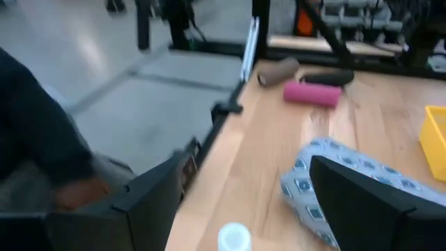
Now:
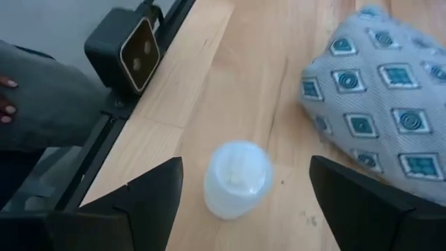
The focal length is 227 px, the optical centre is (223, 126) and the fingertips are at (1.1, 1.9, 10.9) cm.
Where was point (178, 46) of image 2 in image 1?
[209, 161]
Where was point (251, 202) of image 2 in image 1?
out of view
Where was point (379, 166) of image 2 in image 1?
[334, 242]
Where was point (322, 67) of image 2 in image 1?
[289, 177]
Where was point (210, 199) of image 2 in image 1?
out of view
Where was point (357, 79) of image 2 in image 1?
[309, 184]
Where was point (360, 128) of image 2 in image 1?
[316, 215]
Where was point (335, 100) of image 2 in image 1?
[299, 197]
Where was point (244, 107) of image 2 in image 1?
[249, 201]
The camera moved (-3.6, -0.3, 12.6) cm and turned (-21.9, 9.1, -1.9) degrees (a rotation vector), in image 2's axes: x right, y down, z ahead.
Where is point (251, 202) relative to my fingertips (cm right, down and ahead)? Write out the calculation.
Same point in image 1: out of view, so can't triangulate
Depth ≈ 11.1 cm
Right of the camera = (x - centre x) · depth / focal length = (251 - 223) · 11.1 / 227 = 1.4 cm
Down from the camera = (y - centre y) · depth / focal length = (202 - 126) · 11.1 / 227 = 3.7 cm
From the fingertips = (right, down, depth) - fingertips = (1.4, 3.7, 11.1) - (1.1, 1.9, 10.9) = (0.3, 1.8, 0.2) cm
Between the fingers? no
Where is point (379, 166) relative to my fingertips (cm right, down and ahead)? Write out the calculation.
Same point in image 1: (334, 242)
Lens distortion: small
Without the rotation = (334, 242) rotated by (21.9, -9.1, 1.9) degrees = (281, 145)
Shift in x = 281 - 379 = -98 px
Pixels from centre = 281 - 223 = 58 px
Depth = (focal length · move right - pixels from centre · move ahead) / shift = (227 · (-3.6) - 58 · 12.6) / (-98) = (-817.2 - 730.8) / (-98) = -1548 / (-98) = 15.8 cm
Right of the camera = (x - centre x) · depth / focal length = (379 - 223) · 15.8 / 227 = 10.9 cm
Down from the camera = (y - centre y) · depth / focal length = (166 - 126) · 15.8 / 227 = 2.8 cm
From the fingertips = (right, down, depth) - fingertips = (10.9, 2.8, 15.8) - (1.1, 1.9, 10.9) = (9.8, 0.9, 4.9) cm
Between the fingers? no
